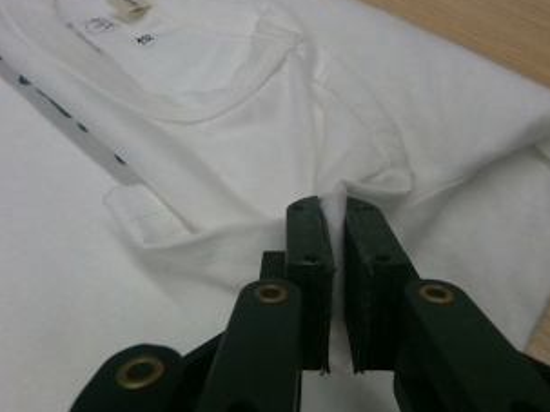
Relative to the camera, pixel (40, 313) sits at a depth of 11.1 centimeters.
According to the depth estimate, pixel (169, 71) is 15.7 centimeters from the camera.
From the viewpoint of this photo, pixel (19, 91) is 15.7 centimeters away.
